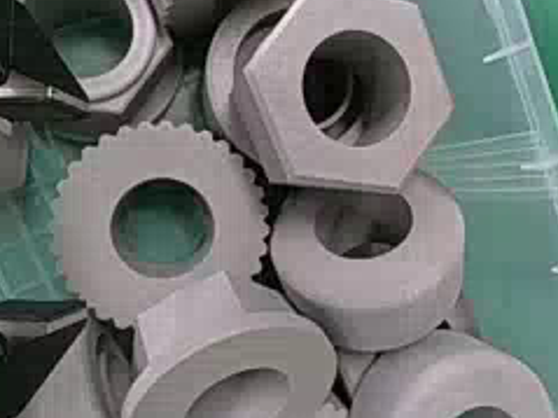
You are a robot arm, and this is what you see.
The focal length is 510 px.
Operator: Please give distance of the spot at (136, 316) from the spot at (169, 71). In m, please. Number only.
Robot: 0.133
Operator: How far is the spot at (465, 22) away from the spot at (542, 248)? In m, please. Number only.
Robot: 0.103
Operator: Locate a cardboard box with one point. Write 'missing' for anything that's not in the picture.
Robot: missing
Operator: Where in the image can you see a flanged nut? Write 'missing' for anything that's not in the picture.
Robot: (162, 400)
